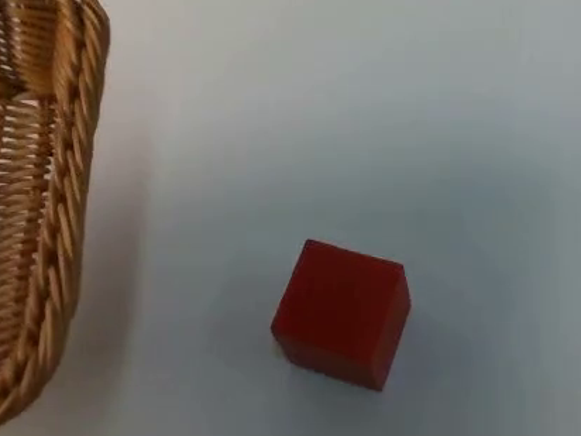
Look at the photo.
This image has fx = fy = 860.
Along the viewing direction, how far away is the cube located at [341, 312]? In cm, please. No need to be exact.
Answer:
39 cm
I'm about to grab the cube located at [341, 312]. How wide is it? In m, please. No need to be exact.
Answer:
0.06 m
